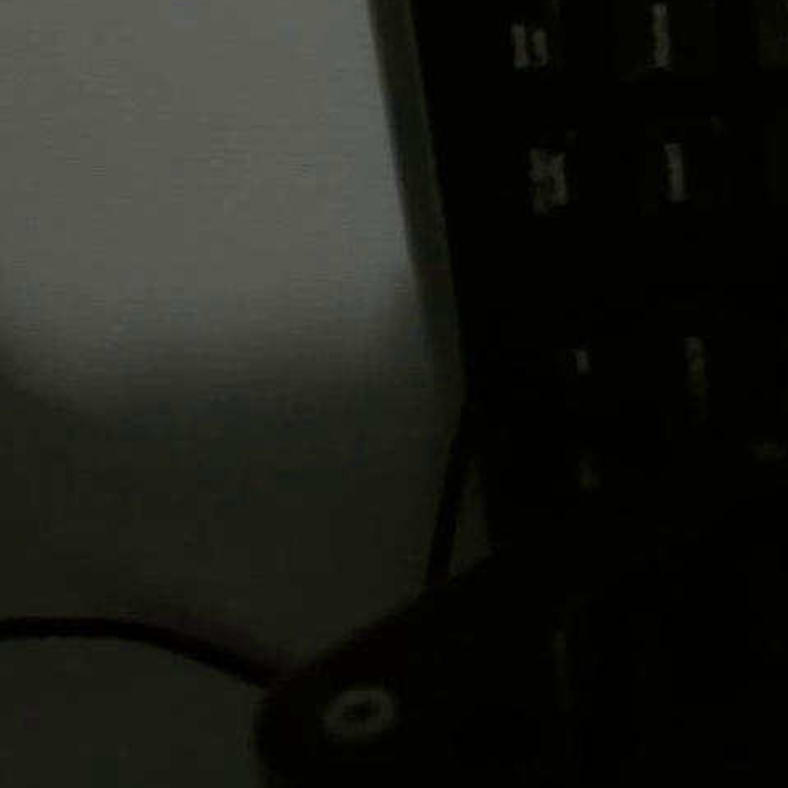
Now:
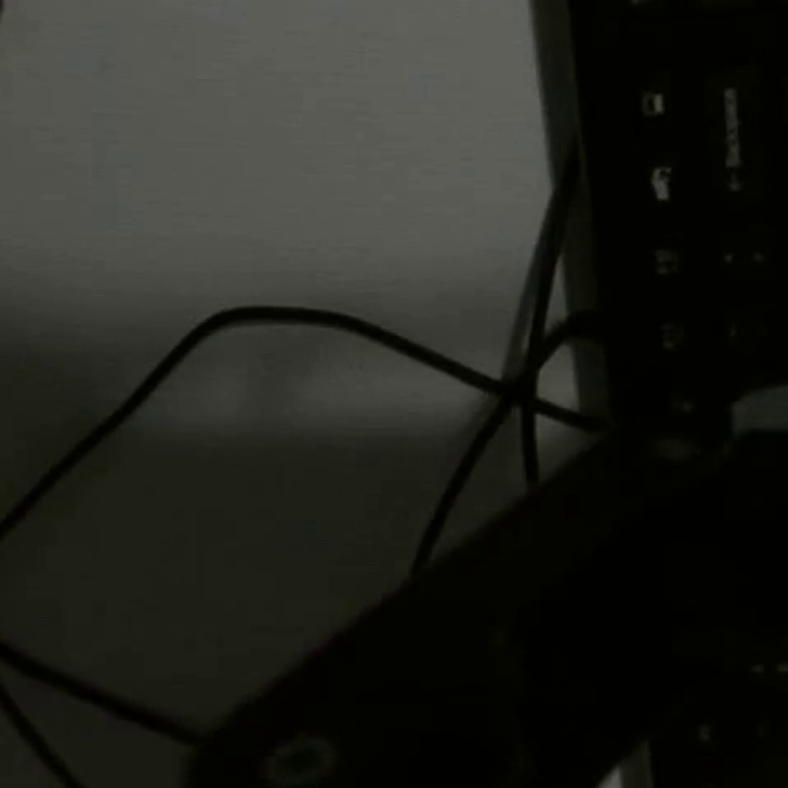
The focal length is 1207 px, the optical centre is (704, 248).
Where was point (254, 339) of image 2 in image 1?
[12, 662]
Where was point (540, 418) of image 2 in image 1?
hidden
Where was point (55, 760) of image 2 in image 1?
out of view
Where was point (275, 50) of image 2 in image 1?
[31, 261]
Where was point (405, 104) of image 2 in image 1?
[222, 337]
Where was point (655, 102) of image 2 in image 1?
[579, 362]
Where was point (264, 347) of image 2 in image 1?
[40, 672]
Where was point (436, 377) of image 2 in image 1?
hidden
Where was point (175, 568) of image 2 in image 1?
out of view
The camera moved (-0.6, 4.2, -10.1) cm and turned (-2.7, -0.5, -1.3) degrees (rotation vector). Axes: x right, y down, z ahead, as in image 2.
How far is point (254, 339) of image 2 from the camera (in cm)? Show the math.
Match in image 1: (12, 662)
Lens distortion: small
Without the rotation = (12, 662) rotated by (2.7, 0.5, 1.3) degrees = (27, 582)
Parallax in y = 582 − 339 = 243 px
Pixels from centre = 582 − 248 = 334 px
Depth = (focal length × move down − pixels from centre × move ahead) ÷ parallax = (1207 × 4.2 − 334 × (-10.1)) ÷ 243 = (5069.4 − (-3373.4)) ÷ 243 = 8442.8 ÷ 243 = 34.7 cm
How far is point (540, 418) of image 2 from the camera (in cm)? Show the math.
Match in image 1: hidden, so can't triangulate
Depth by eye ≈ 34.0 cm
